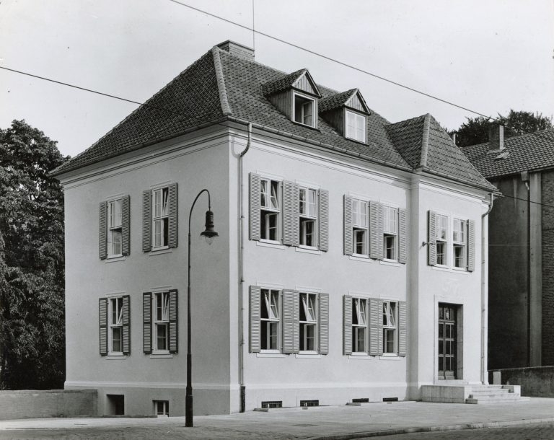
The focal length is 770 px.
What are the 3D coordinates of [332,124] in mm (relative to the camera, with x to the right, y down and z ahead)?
(1936, -3353, 27031)

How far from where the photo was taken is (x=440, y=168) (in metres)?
28.9

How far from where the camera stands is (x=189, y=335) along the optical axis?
17703mm

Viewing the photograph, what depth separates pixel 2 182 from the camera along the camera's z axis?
35.4m

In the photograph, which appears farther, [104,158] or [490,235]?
[490,235]

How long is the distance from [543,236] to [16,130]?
26418mm

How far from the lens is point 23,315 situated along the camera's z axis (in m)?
35.6

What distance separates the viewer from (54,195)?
39312mm

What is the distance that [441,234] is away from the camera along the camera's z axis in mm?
28656

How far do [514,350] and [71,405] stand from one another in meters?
21.2

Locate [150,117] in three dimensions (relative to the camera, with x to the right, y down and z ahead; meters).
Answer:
(-4.31, -3.50, 26.22)

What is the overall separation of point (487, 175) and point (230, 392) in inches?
855

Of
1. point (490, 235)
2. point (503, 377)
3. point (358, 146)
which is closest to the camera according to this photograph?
point (358, 146)

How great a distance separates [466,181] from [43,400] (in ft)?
56.1

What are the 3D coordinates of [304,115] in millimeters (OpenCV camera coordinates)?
(923, -3464, 25609)

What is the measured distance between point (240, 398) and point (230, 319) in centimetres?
219

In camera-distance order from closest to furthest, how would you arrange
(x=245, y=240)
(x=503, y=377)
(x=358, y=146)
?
(x=245, y=240)
(x=358, y=146)
(x=503, y=377)

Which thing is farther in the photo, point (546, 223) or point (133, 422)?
point (546, 223)

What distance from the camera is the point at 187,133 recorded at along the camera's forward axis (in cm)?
2284

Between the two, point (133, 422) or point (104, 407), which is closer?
point (133, 422)

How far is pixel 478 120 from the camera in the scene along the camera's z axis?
52.4 meters

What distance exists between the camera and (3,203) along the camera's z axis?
35781 mm

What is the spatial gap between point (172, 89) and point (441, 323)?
42.6 feet
